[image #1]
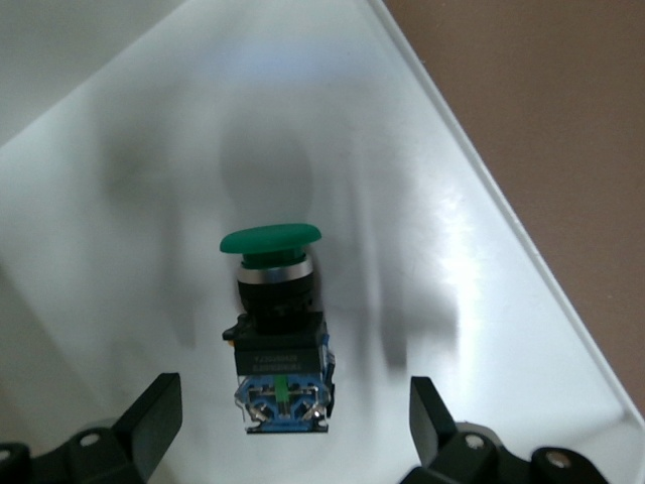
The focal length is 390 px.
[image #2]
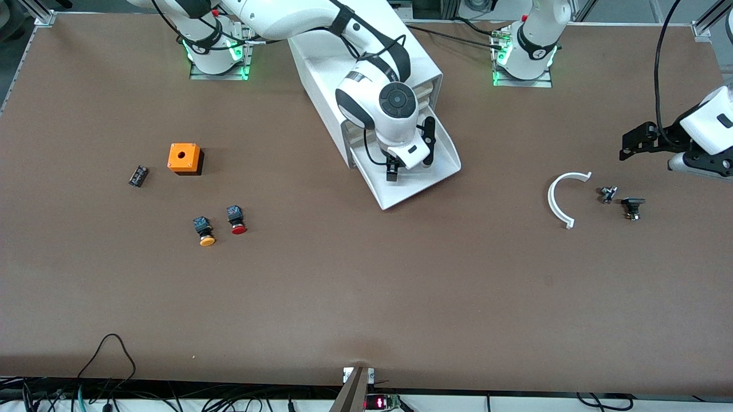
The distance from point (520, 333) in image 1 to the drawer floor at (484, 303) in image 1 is 2 cm.
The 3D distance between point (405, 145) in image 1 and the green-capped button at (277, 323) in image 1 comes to 9 cm.
